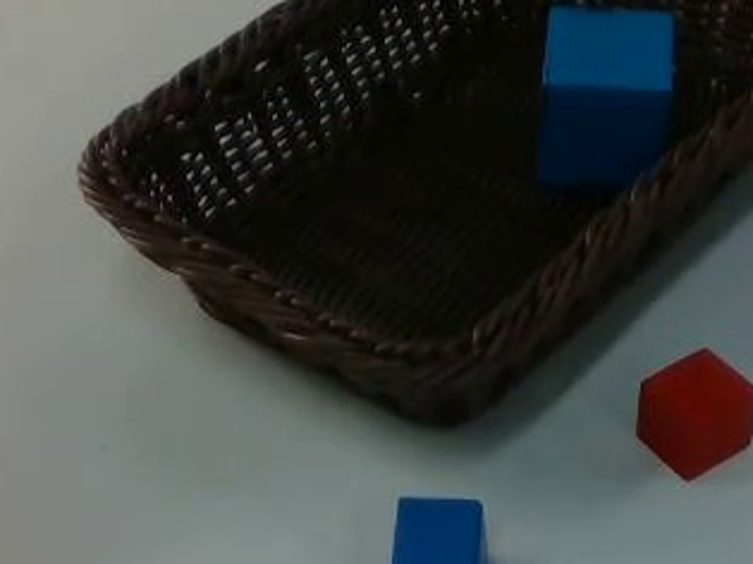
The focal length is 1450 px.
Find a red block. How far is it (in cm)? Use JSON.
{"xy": [694, 412], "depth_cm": 49.7}
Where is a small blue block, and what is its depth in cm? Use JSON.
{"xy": [438, 555], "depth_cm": 45.8}
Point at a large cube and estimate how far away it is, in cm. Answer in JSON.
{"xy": [605, 89], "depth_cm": 56.0}
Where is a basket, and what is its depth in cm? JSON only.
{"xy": [288, 314], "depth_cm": 49.4}
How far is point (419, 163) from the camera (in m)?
0.621
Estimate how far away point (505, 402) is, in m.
0.542
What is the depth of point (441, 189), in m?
0.608
